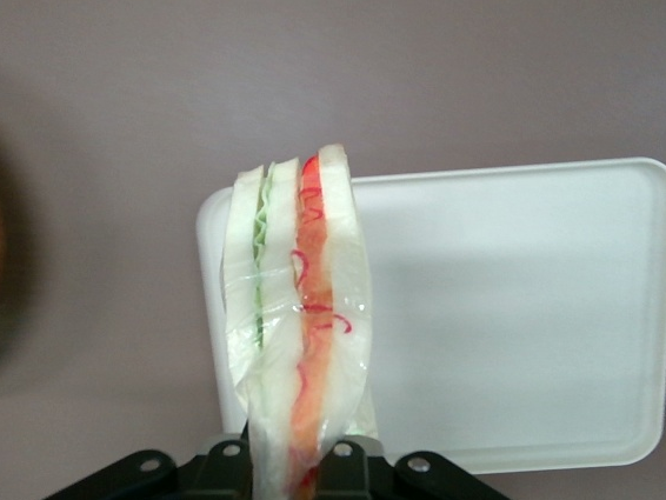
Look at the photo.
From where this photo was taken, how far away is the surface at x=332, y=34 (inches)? 13.9 inches.
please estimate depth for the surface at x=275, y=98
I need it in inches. Roughly 14.2 inches from the viewpoint.
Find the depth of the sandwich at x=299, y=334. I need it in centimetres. Maybe 14.2 centimetres.
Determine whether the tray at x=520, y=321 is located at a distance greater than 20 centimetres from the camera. Yes.
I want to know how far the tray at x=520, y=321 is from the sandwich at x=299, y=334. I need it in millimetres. I'd say 297 millimetres.
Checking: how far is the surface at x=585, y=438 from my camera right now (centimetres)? The camera is 39.8 centimetres from the surface at x=585, y=438.
